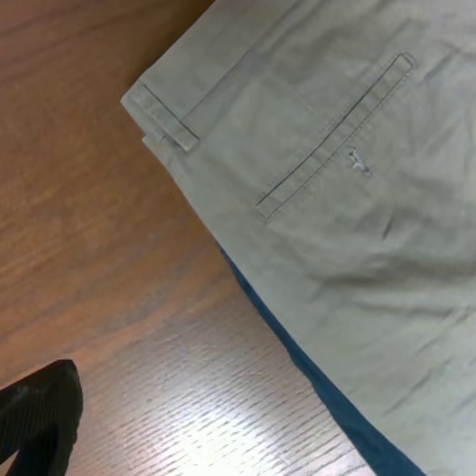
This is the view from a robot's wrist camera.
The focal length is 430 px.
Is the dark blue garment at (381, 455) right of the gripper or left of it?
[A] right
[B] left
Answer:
[A] right
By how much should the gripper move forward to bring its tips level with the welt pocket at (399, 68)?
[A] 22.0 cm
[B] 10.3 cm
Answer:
[A] 22.0 cm
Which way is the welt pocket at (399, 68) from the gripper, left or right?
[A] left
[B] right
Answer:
[B] right
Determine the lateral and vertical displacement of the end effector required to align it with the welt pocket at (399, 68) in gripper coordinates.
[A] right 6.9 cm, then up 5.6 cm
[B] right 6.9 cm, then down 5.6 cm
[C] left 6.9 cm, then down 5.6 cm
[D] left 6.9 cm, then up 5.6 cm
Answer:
[A] right 6.9 cm, then up 5.6 cm
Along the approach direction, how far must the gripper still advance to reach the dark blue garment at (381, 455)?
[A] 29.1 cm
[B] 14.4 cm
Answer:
[B] 14.4 cm
